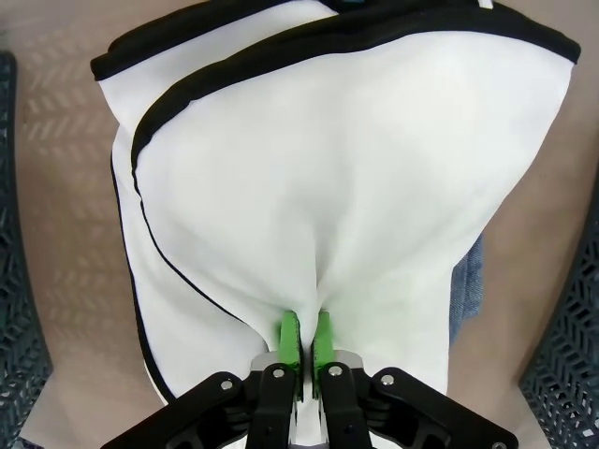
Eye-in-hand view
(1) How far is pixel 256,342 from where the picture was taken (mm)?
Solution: 155 millimeters
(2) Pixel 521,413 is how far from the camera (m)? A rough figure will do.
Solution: 0.29 meters
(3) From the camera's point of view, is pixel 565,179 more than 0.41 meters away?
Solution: no
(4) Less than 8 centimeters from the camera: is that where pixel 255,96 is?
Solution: no
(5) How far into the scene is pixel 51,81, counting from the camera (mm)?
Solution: 159 millimeters
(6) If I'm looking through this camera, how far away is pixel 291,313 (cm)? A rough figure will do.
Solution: 14 centimeters
